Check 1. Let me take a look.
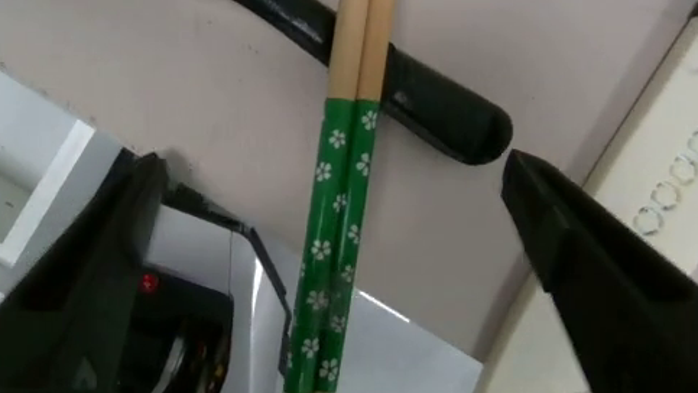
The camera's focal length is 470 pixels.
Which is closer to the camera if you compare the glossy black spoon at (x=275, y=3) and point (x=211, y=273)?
the glossy black spoon at (x=275, y=3)
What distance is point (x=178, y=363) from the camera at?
28.8 in
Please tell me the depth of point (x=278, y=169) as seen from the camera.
5.4 in
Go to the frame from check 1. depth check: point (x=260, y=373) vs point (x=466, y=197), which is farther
point (x=260, y=373)
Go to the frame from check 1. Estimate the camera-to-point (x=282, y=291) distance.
27.2 in
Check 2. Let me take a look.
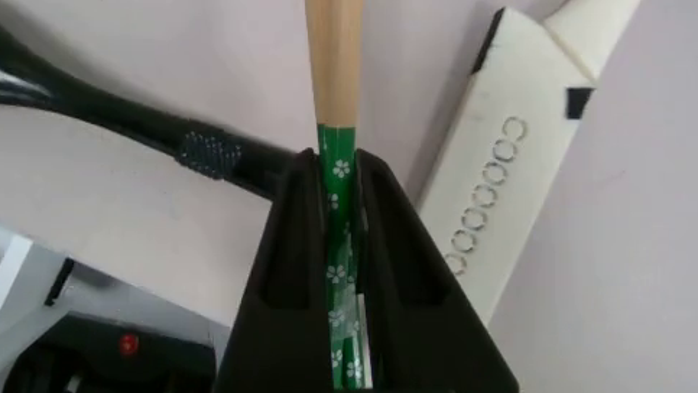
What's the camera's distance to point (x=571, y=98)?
7.2 in
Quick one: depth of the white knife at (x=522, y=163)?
7.2 in
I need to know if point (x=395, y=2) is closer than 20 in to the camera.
yep
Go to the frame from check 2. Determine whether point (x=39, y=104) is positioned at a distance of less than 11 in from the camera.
yep
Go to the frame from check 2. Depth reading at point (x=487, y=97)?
6.9 in
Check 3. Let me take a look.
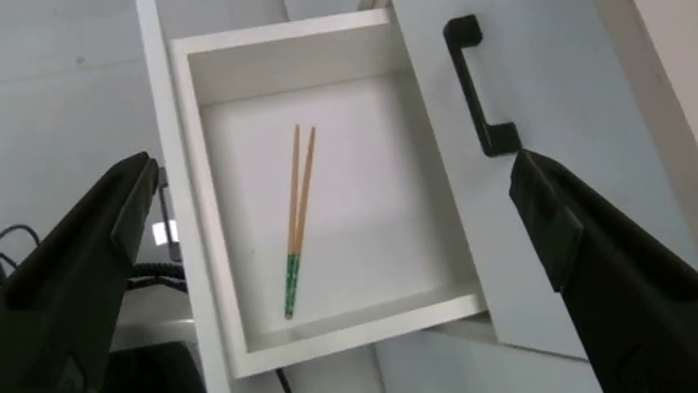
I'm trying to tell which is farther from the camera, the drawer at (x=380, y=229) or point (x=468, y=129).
the drawer at (x=380, y=229)
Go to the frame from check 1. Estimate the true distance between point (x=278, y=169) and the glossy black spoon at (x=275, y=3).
1.8 in
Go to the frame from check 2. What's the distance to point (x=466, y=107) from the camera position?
6.9 in
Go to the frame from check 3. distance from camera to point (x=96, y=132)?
34.8 in
